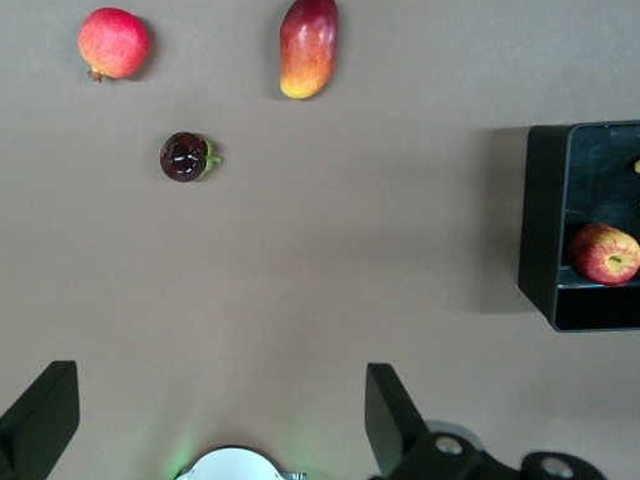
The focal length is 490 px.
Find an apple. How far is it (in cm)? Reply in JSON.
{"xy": [605, 255], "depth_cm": 57.2}
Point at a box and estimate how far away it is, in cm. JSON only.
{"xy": [543, 226], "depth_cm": 57.6}
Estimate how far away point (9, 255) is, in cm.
68.0
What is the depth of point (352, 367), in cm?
69.6
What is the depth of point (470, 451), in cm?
10.2
